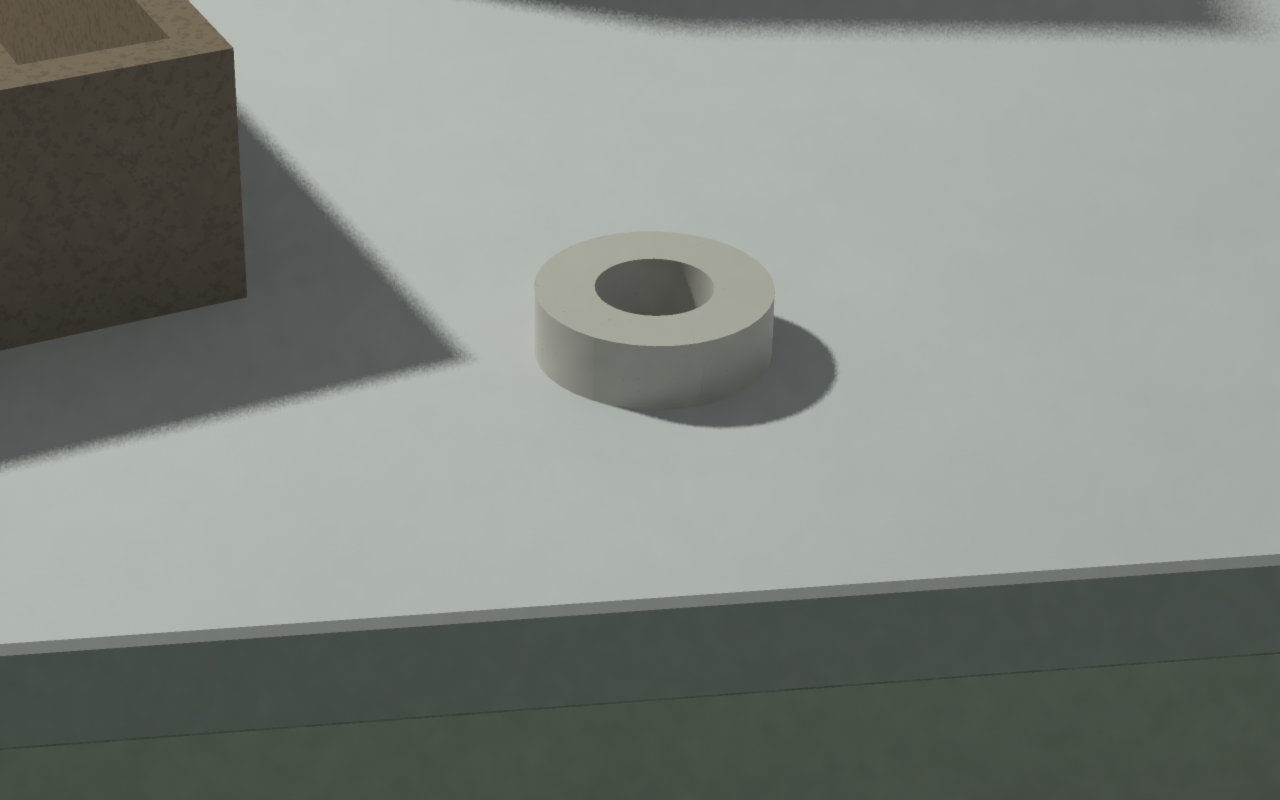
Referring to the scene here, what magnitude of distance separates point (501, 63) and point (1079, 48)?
0.190 m

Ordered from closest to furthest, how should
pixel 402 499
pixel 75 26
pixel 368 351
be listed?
pixel 402 499, pixel 368 351, pixel 75 26

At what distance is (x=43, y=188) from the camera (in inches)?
31.26

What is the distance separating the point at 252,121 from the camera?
0.936 m

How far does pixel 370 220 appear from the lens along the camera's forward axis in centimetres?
88.0

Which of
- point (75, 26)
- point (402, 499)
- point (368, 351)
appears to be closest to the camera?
point (402, 499)

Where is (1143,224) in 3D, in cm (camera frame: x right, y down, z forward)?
(14.7, -5.1, 88.7)

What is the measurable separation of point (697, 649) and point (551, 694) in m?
0.036

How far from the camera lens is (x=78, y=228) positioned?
0.804 m

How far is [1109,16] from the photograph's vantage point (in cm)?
101.8

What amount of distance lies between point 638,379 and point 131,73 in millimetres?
154

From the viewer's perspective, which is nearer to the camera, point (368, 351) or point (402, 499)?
point (402, 499)

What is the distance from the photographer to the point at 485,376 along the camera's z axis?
2.636ft

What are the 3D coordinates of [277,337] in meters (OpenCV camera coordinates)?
(-0.098, -0.017, 0.819)

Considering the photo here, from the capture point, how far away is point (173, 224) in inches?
32.17

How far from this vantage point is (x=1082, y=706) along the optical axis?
1884 mm

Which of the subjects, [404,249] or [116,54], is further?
[404,249]

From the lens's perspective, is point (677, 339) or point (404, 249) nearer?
point (677, 339)

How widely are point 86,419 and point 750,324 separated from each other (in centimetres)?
17.4

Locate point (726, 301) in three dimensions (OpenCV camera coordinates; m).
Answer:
(0.023, -0.026, 0.802)

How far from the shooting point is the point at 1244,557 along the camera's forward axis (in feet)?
2.412

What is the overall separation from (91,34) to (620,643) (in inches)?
10.76

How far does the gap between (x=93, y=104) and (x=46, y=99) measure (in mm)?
13
